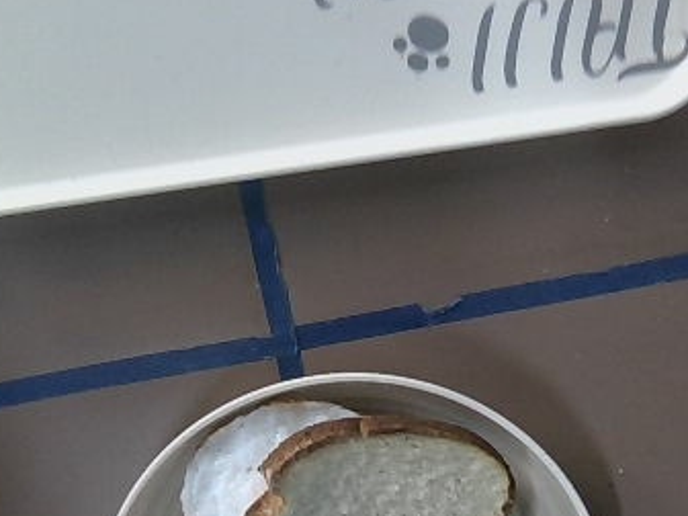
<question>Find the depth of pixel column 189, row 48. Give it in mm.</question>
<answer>359 mm</answer>
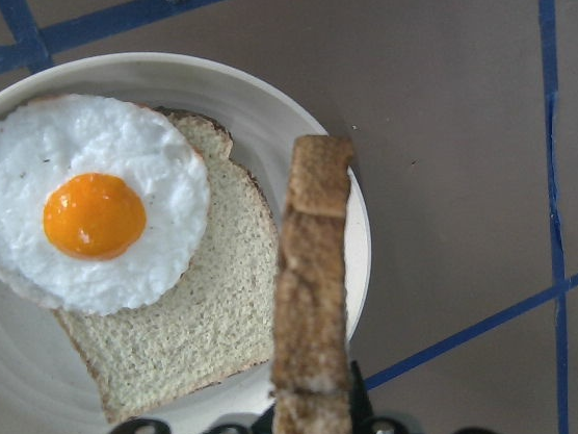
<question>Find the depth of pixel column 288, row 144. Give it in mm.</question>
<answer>216 mm</answer>
